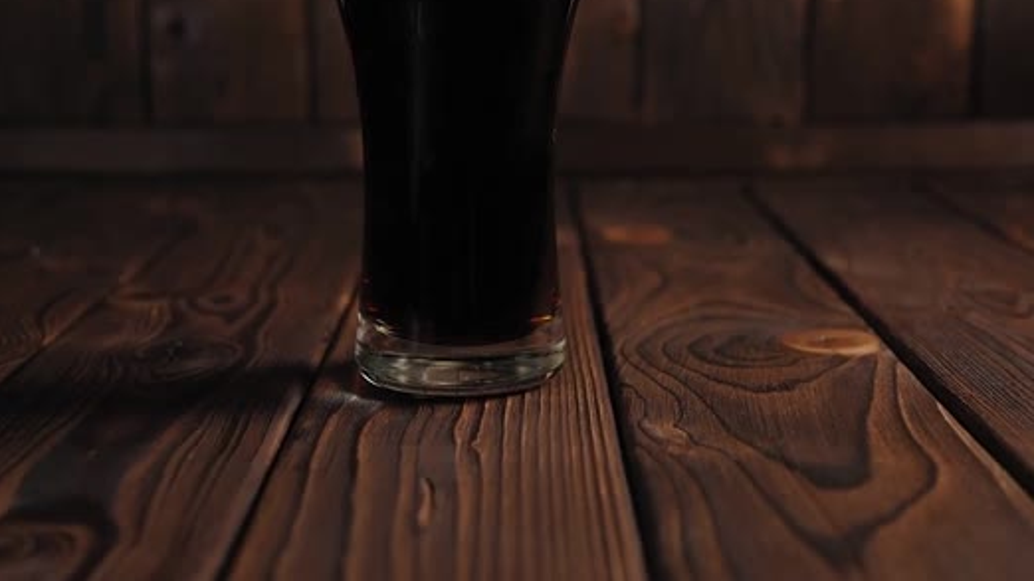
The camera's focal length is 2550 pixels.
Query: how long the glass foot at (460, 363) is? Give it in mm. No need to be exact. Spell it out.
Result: Sixty-two millimetres.
